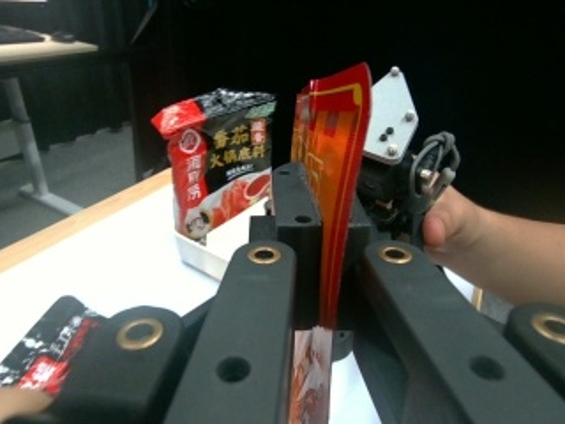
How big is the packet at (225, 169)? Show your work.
Actual span ≈ 15.3 cm
Opposite edges: (209, 94), (236, 215)
Span in the image = √((236 − 209)² + (215 − 94)²) = 124 px
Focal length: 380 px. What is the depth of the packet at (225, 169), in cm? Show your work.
Distance from the camera = focal length × actual span / span in the image = 380 × 15.3 / 124 = 46.9 cm
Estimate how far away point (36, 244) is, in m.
0.52
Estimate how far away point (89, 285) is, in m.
0.45
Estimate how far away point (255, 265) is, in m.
0.07
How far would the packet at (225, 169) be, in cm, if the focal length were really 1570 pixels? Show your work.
Distance from the camera = focal length × actual span / span in the image = 1570 × 15.3 / 124 = 193.7 cm
